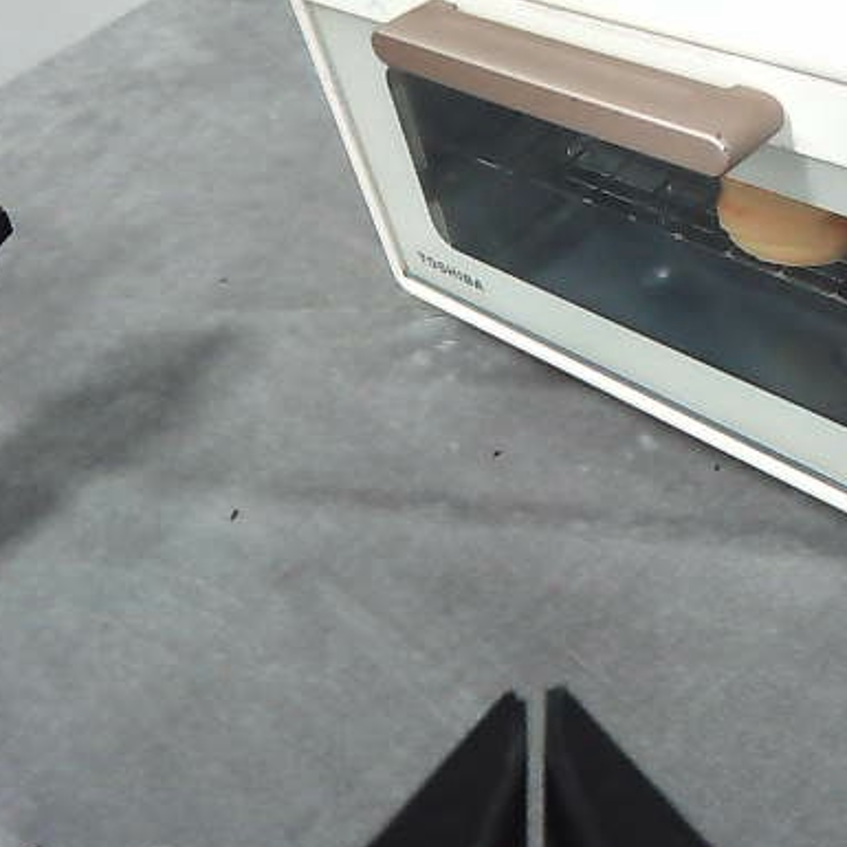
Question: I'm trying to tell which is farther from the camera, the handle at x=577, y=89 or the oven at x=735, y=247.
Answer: the oven

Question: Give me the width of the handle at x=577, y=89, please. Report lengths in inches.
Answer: around 1.0 inches

